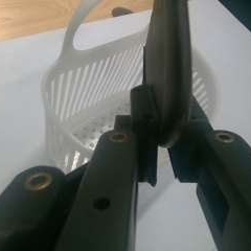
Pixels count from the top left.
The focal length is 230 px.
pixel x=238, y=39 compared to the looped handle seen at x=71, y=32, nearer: the looped handle seen at x=71, y=32
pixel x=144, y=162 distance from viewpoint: 8.8 centimeters
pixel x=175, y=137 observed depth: 8.3 centimeters
